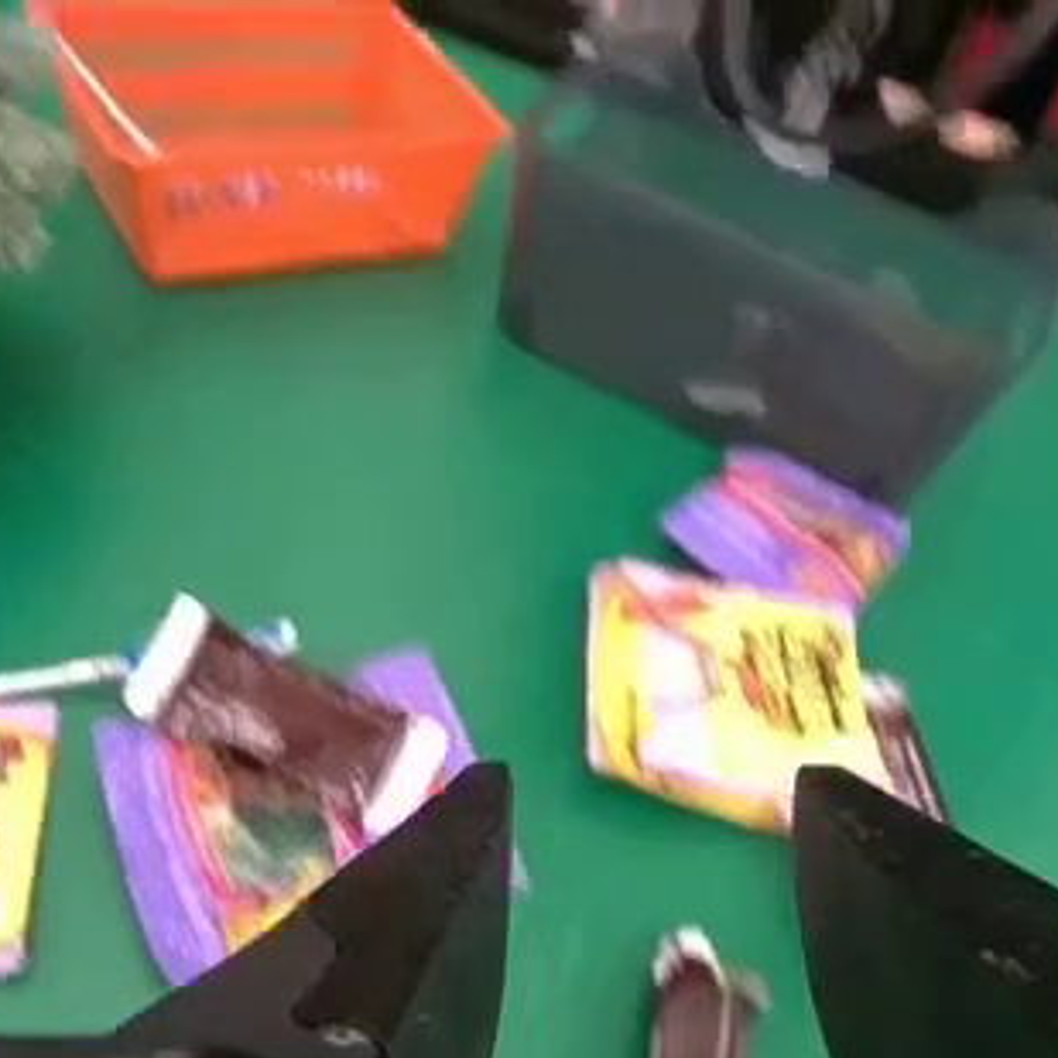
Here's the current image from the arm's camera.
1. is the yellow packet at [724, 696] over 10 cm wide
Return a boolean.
False
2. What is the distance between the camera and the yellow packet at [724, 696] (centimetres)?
31.9 cm.
